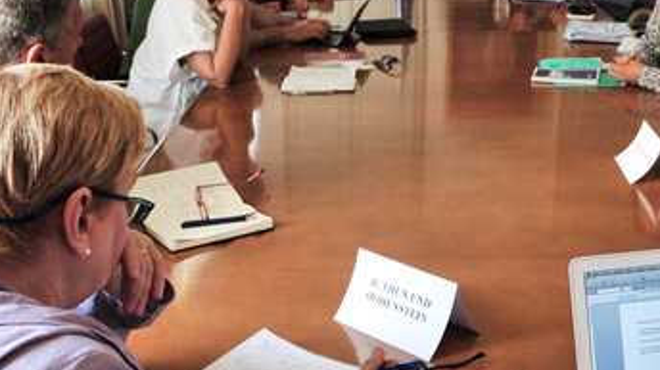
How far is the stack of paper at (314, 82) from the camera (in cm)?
329.1
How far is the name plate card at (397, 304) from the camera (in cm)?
152.6
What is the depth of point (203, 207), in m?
2.02
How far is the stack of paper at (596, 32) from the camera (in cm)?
411.3
